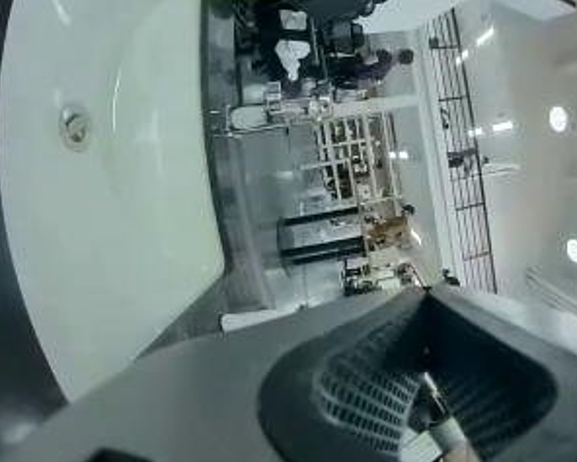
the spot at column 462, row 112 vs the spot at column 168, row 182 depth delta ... 4.8 m
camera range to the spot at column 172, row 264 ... 0.4 m
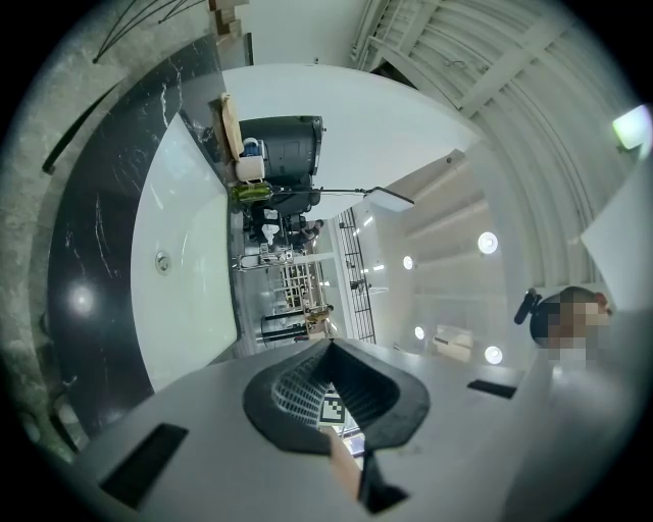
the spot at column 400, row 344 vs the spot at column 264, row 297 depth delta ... 3.3 m
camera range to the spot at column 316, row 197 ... 1.9 m
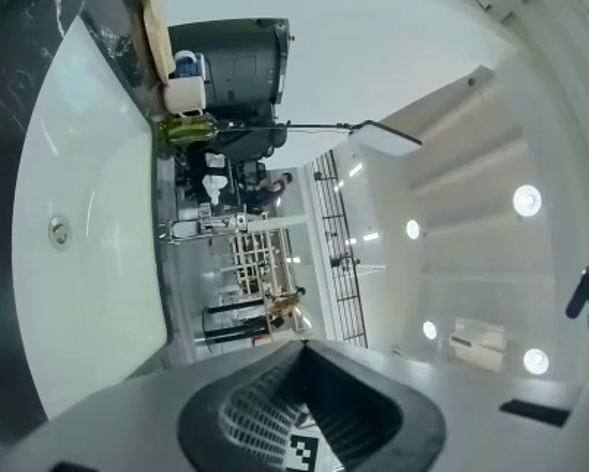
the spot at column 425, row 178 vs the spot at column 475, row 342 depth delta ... 1.8 m
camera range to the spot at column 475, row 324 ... 4.1 m
